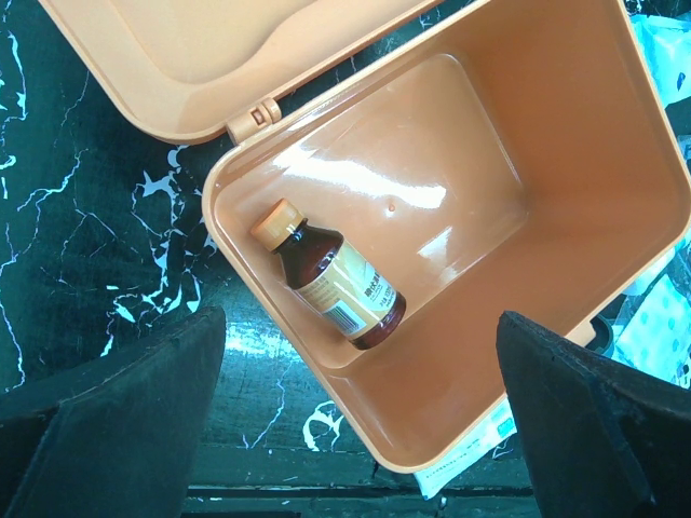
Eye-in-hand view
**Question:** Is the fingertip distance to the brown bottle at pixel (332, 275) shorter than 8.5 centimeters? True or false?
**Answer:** false

